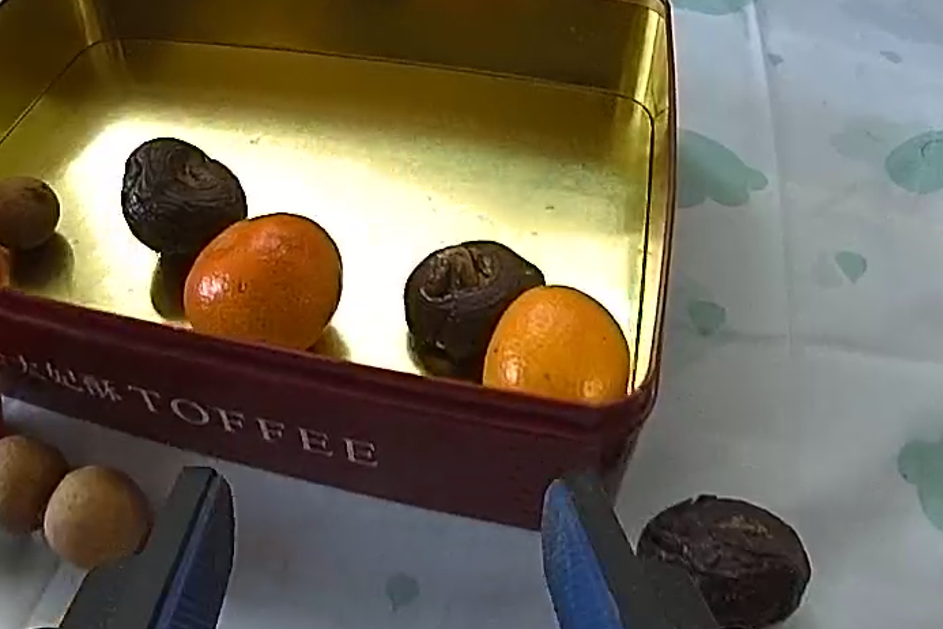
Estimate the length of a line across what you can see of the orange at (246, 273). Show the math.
Real size ~ 3.8 cm
Edge pixels: (192, 264), (340, 289)
Apparent size = sqrt((340 - 192)**2 + (289 - 264)**2) = 150 px
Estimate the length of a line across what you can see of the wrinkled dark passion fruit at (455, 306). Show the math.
Real size ~ 3.6 cm
Edge pixels: (419, 353), (502, 245)
Apparent size = sqrt((502 - 419)**2 + (353 - 245)**2) = 136 px
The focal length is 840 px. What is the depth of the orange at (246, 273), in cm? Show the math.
Depth = focal length * real size / apparent size = 840 * 3.8 / 150 = 21.3 cm
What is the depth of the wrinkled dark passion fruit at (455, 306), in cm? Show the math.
Depth = focal length * real size / apparent size = 840 * 3.6 / 136 = 22.2 cm
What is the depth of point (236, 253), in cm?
20.5
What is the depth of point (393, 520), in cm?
19.2
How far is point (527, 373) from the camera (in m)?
0.18
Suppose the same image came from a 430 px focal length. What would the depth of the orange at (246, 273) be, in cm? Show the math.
Depth = focal length * real size / apparent size = 430 * 3.8 / 150 = 10.9 cm
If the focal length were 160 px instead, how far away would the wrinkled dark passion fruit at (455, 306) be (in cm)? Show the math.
Depth = focal length * real size / apparent size = 160 * 3.6 / 136 = 4.2 cm
